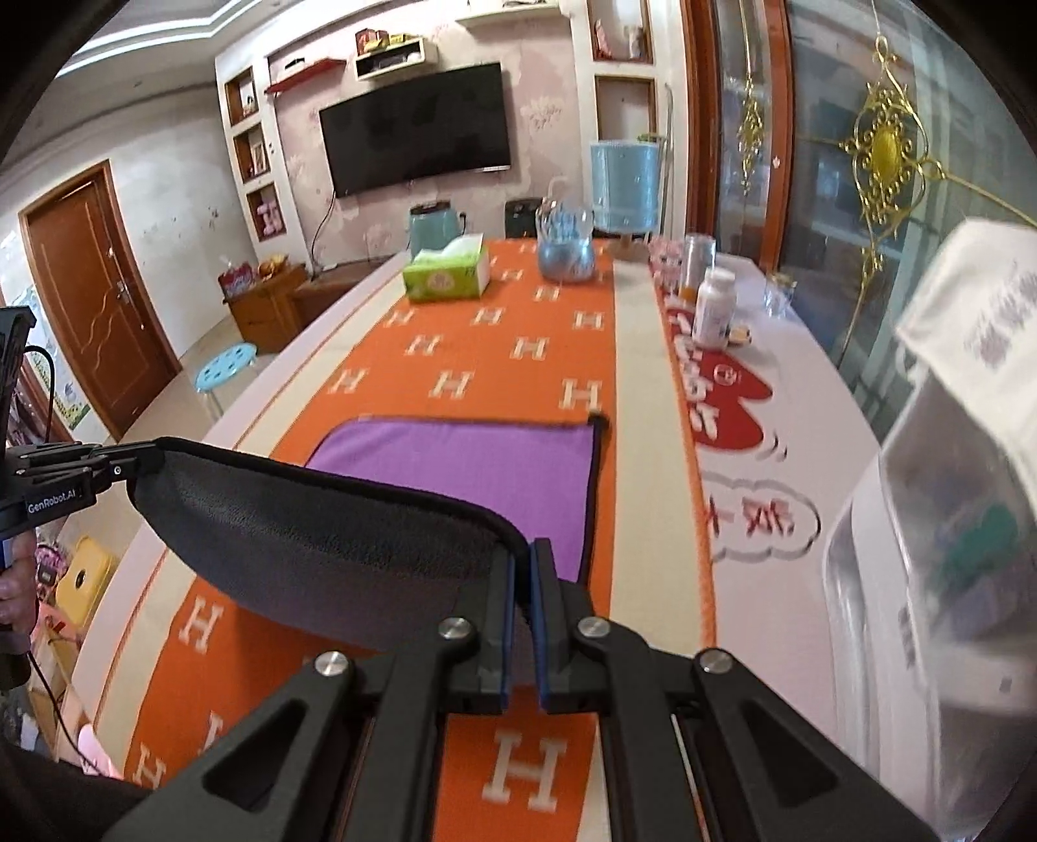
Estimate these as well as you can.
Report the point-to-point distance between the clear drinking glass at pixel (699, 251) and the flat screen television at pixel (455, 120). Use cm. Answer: About 184.9 cm.
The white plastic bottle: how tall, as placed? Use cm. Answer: About 10.2 cm.
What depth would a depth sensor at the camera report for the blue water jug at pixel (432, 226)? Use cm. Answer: About 70.0 cm.
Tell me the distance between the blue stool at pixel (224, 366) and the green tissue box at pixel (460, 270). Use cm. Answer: About 125.6 cm.
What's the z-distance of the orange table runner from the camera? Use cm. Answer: About 49.5 cm.
